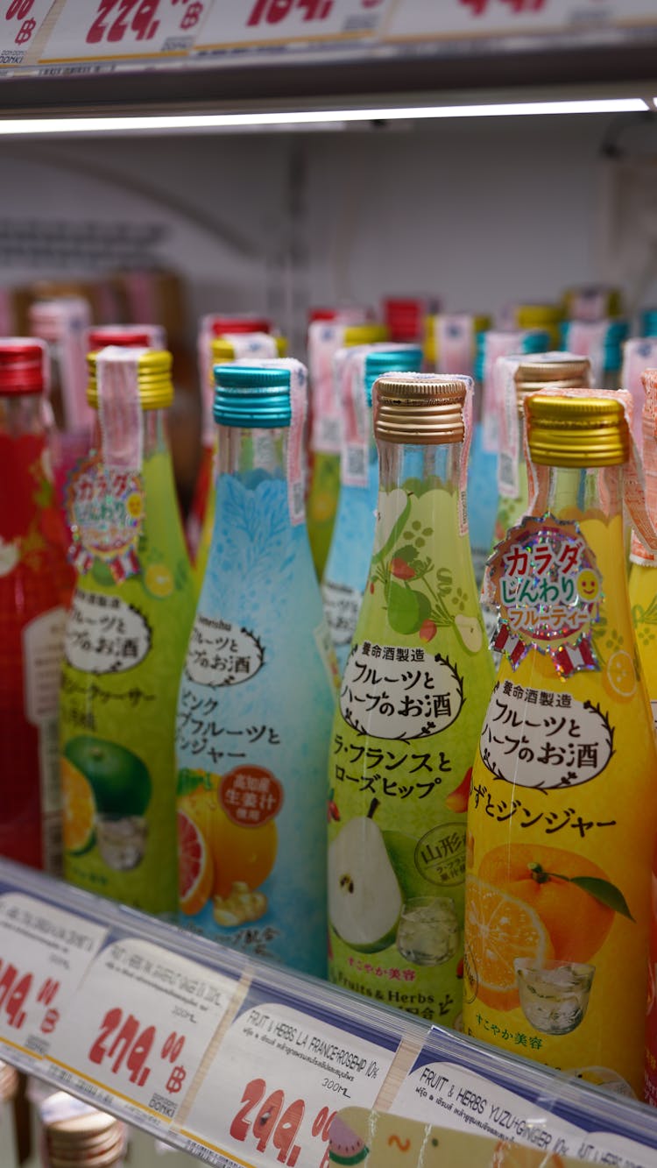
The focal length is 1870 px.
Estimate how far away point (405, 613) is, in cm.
62.6
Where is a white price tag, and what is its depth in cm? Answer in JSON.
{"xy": [140, 1029], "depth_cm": 61.3}
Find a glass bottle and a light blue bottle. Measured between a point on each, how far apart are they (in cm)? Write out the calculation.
Glass bottle: at (407, 715), depth ≈ 62.0 cm
Light blue bottle: at (256, 693), depth ≈ 66.1 cm
Gap across the image ≈ 5.2 cm
Depth gap = 66.1 − 62.0 = 4.1 cm
Total distance = √(gap across the image² + depth gap²) = √(5.2² + 4.1²) = 6.6 cm
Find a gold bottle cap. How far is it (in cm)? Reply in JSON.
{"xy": [576, 430], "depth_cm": 54.6}
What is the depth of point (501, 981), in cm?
58.4
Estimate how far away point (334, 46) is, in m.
0.511
